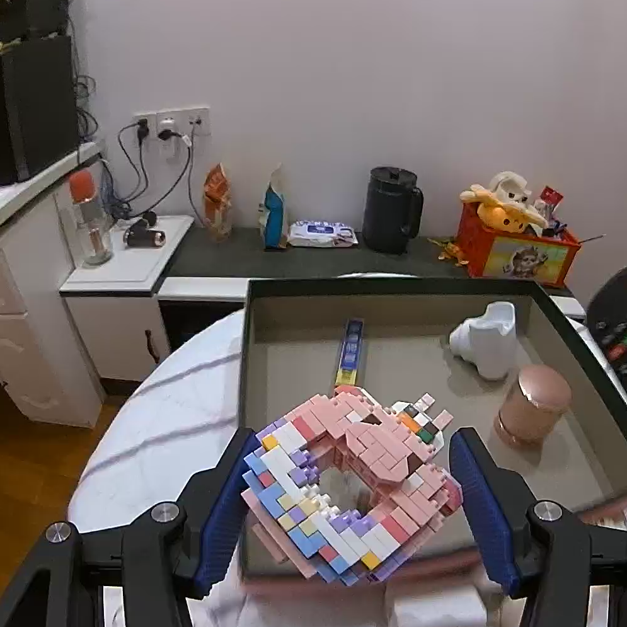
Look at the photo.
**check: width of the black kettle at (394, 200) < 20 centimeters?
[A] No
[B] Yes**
B

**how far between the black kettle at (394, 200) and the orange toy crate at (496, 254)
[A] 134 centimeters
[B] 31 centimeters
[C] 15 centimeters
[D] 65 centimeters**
B

